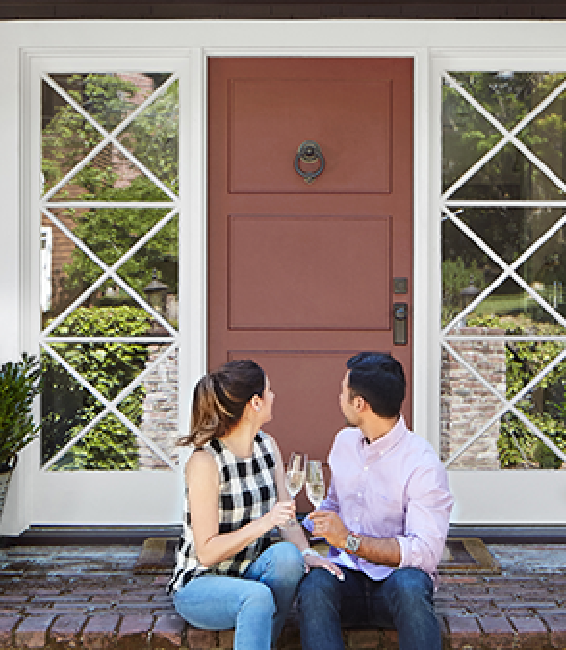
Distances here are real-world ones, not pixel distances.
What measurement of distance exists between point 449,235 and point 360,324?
0.56 meters

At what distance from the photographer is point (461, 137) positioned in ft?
14.3

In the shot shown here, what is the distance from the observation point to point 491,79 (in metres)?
4.35

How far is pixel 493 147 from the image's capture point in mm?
4378

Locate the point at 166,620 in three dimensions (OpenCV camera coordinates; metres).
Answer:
(-0.38, 0.97, 3.36)

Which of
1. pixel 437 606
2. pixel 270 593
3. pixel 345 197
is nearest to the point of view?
pixel 270 593

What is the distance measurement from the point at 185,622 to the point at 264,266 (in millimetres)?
1609

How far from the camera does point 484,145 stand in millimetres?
4379

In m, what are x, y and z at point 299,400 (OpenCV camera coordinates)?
(0.07, 0.33, 4.37)

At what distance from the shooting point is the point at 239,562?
310cm

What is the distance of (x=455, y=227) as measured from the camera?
173 inches

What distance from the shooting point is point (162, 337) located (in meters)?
4.44

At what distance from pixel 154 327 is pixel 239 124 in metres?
0.98

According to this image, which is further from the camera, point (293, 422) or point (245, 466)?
point (293, 422)

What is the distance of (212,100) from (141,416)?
143 centimetres

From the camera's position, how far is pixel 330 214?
433 cm

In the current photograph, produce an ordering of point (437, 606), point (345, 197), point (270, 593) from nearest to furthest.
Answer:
point (270, 593) < point (437, 606) < point (345, 197)

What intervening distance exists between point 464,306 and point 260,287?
3.00 ft

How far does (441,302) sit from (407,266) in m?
0.24

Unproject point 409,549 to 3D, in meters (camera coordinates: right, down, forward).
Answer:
(0.37, 0.66, 2.98)

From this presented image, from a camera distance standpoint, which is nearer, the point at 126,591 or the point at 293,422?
the point at 126,591

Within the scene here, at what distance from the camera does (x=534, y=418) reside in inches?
176

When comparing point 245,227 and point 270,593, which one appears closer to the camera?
point 270,593
